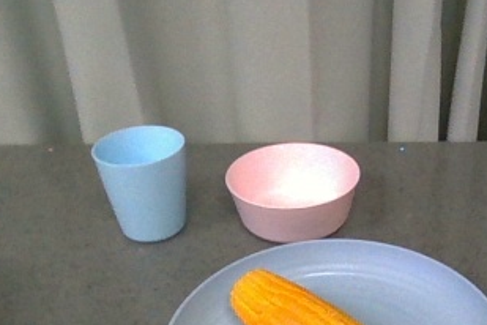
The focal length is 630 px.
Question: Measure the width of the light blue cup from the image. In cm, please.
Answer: 6.6 centimeters

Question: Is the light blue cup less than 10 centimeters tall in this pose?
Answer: Yes

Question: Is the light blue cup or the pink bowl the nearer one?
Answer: The light blue cup

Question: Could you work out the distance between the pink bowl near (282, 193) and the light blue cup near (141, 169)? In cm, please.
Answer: 15.1 centimeters

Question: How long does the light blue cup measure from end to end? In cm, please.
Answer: 10.1 centimeters

